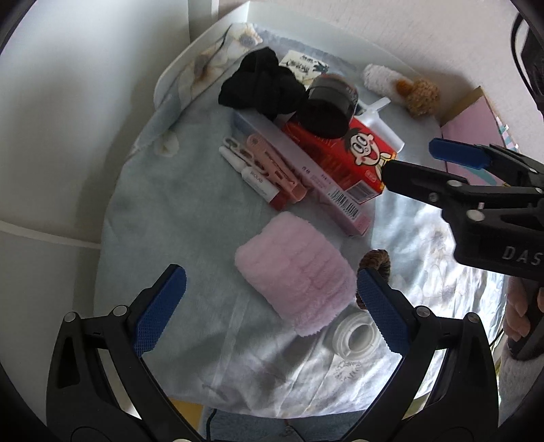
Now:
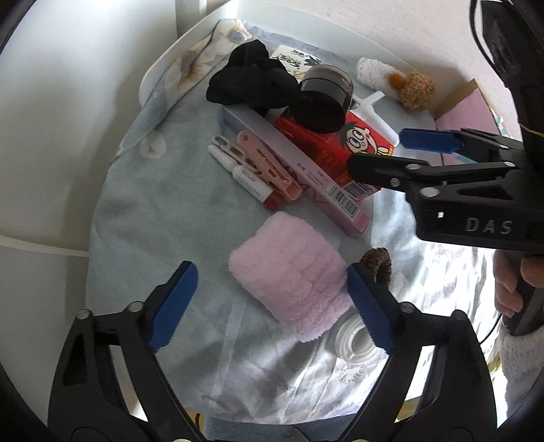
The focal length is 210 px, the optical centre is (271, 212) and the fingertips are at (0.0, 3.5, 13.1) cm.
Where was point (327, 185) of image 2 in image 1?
[330, 187]
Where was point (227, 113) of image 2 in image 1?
[238, 117]
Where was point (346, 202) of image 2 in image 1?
[348, 204]
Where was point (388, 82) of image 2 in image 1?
[394, 89]
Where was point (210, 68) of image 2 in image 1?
[222, 71]
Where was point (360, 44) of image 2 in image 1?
[367, 50]
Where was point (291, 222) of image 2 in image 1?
[295, 221]
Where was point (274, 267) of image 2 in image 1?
[276, 264]
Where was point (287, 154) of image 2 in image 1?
[294, 158]
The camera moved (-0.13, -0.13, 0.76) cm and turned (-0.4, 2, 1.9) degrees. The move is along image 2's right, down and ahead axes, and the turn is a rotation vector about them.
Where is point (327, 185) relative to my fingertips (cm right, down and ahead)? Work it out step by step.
Match in image 1: (330, 187)
Lens distortion: small
Without the rotation = (330, 187) rotated by (0.4, -2, -1.9) degrees = (321, 184)
Parallax in x = 321 − 327 = -6 px, too small to triangulate
Depth ≈ 13.0 cm
Right of the camera ≈ 3.6 cm
Down from the camera ≈ -1.8 cm
From the fingertips = (right, down, depth) − fingertips = (3.6, -1.8, 13.0) − (0.0, 3.5, 13.1) = (3.6, -5.3, -0.1) cm
Between the fingers? no
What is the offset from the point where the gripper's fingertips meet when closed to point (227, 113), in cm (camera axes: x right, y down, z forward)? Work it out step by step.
Match in image 1: (238, 117)
Lens distortion: small
Without the rotation = (238, 117) rotated by (0.4, -2, -1.9) degrees = (227, 116)
Parallax in y = 116 − 113 = 3 px, too small to triangulate
Depth ≈ 13.1 cm
Right of the camera ≈ -3.0 cm
Down from the camera ≈ -6.8 cm
From the fingertips = (right, down, depth) − fingertips = (-3.0, -6.8, 13.1) − (0.0, 3.5, 13.1) = (-3.0, -10.3, 0.0) cm
Between the fingers? no
